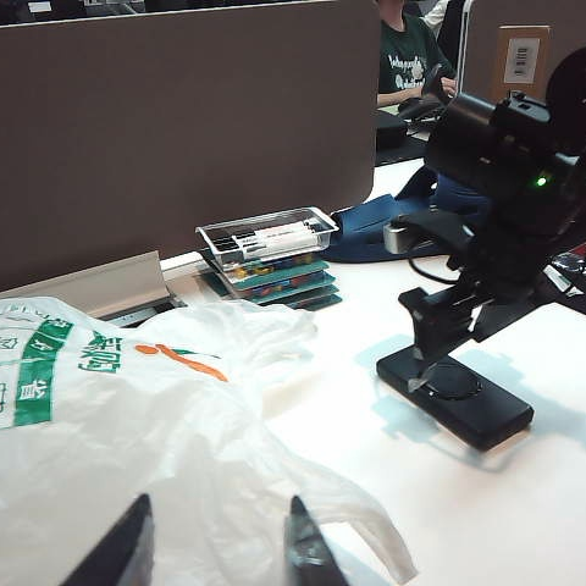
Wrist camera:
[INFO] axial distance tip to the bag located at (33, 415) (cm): 18.9
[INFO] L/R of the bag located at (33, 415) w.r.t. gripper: left
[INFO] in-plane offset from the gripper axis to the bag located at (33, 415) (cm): left 13.5, down 14.4
